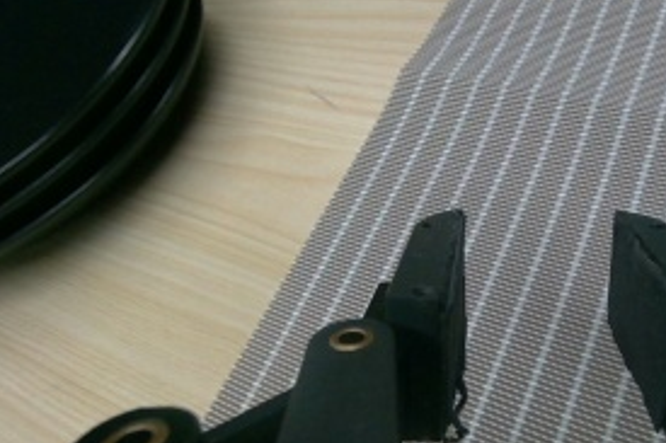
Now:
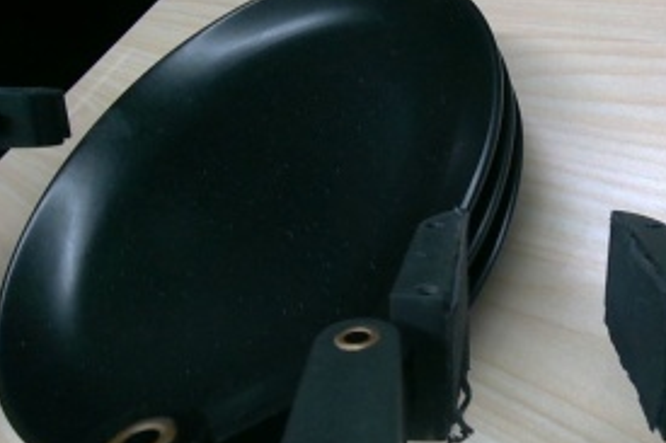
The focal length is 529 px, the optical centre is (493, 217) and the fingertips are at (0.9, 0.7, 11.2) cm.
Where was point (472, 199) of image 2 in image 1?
[119, 68]
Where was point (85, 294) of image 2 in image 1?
out of view
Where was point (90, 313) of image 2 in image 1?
out of view
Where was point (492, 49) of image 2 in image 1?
out of view
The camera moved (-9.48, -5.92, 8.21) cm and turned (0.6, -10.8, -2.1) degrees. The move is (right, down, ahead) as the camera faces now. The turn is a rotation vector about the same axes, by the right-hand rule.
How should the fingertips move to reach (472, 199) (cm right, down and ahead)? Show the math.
Match in image 1: (119, 68)
Lens distortion: small
With the camera's turn undone = (119, 68) rotated by (-0.6, 10.8, 2.1) degrees = (258, 78)
Parallax in x = 258 - 472 = -214 px
Pixels from centre = 258 - 493 = -235 px
Depth = (focal length * move right - pixels from centre * move ahead) / parallax = (529 * (-9.48) - (-235) * 8.21) / (-214) = (-5014.92 - (-1929.35)) / (-214) = -3085.57 / (-214) = 14.4 cm
Right of the camera = (x - centre x) * depth / focal length = (472 - 493) * 14.4 / 529 = -0.6 cm
Down from the camera = (y - centre y) * depth / focal length = (199 - 217) * 14.4 / 529 = -0.5 cm
From the fingertips = (right, down, depth) - fingertips = (-0.6, -0.5, 14.4) - (0.9, 0.7, 11.2) = (-1.5, -1.2, 3.2) cm
Is that point where the fingertips would close? no
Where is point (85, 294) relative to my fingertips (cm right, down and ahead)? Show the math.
Match in image 1: out of view, so can't triangulate
Estimated depth ~ 22.0 cm
Right of the camera ~ -17.2 cm
Down from the camera ~ 3.2 cm
From the fingertips = (right, down, depth) - fingertips = (-17.2, 3.2, 22.0) - (0.9, 0.7, 11.2) = (-18.1, 2.5, 10.8) cm
Is that point where the fingertips would close? no
